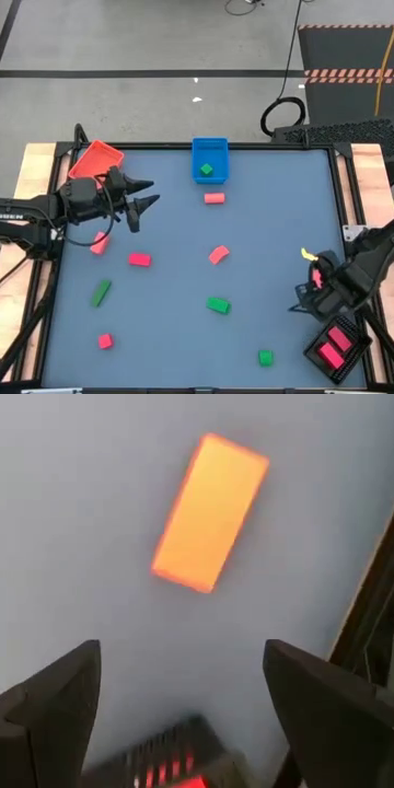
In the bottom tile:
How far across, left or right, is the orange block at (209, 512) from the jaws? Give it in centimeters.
The left-right offset of the orange block at (209, 512) with respect to the end effector is 1.6 cm right.
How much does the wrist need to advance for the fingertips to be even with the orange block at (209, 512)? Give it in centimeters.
The orange block at (209, 512) lies ahead of the gripper tips, along the gripper axis, by 5.9 cm.
